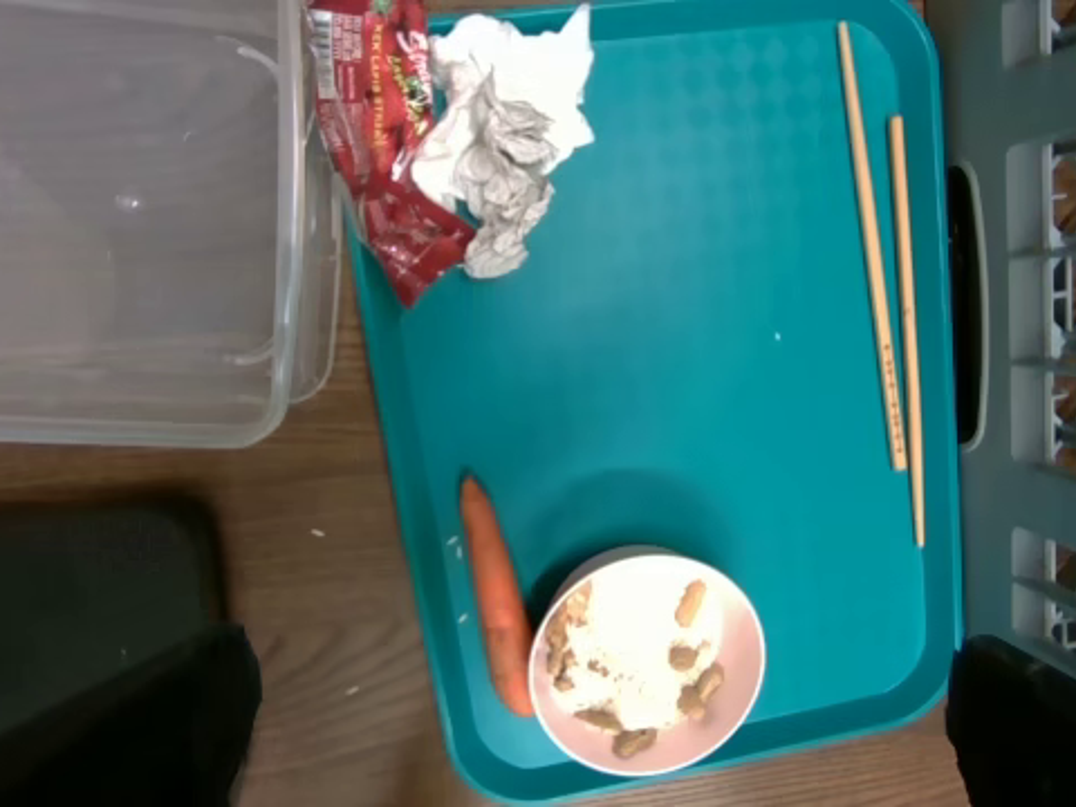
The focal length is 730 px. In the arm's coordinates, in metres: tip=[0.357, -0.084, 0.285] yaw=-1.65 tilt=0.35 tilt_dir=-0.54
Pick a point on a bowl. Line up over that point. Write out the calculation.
Bowl: pixel (639, 563)
Going straight down, the gripper lands at: (514, 390)
Error right in the image ≈ 0.065 m
Error up in the image ≈ -0.092 m
Image right, in the arm's axes = (cos(yaw), sin(yaw)) = (cos(-1.65), sin(-1.65)) = (-0.079, -0.997)
Image up, in the arm's axes = (-sin(yaw), cos(yaw)) = (0.997, -0.079)
Move = error right * image right + error up * image up = 0.065 * (-0.079, -0.997) + (-0.092) * (0.997, -0.079) = (-0.097, -0.058) m
Target = tip + move = (0.357, -0.084) + (-0.097, -0.058) = (0.260, -0.142) m
Length of the move = sqrt((-0.097)^2 + (-0.058)^2) = 0.113 m
Lined up before moving (within 0.02 m)? 0.113 >= 0.02, so no
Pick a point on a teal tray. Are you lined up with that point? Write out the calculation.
Teal tray: pixel (639, 379)
Going straight down, the gripper lands at: (514, 390)
Error right in the image ≈ 0.066 m
Error up in the image ≈ 0.005 m
Image right, in the arm's axes = (cos(yaw), sin(yaw)) = (cos(-1.65), sin(-1.65)) = (-0.079, -0.997)
Image up, in the arm's axes = (-sin(yaw), cos(yaw)) = (0.997, -0.079)
Move = error right * image right + error up * image up = 0.066 * (-0.079, -0.997) + 0.005 * (0.997, -0.079) = (0.000, -0.066) m
Target = tip + move = (0.357, -0.084) + (0.000, -0.066) = (0.357, -0.150) m
Length of the move = sqrt(0.000^2 + (-0.066)^2) = 0.066 m
Lined up (within 0.02 m)? 0.066 >= 0.02, so no
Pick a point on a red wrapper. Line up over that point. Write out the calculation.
Red wrapper: pixel (366, 34)
Going straight down, the gripper lands at: (514, 390)
Error right in the image ≈ -0.062 m
Error up in the image ≈ 0.159 m
Image right, in the arm's axes = (cos(yaw), sin(yaw)) = (cos(-1.65), sin(-1.65)) = (-0.079, -0.997)
Image up, in the arm's axes = (-sin(yaw), cos(yaw)) = (0.997, -0.079)
Move = error right * image right + error up * image up = -0.062 * (-0.079, -0.997) + 0.159 * (0.997, -0.079) = (0.163, 0.049) m
Target = tip + move = (0.357, -0.084) + (0.163, 0.049) = (0.520, -0.035) m
Length of the move = sqrt(0.163^2 + 0.049^2) = 0.170 m
Lined up before moving (within 0.02 m)? 0.170 >= 0.02, so no
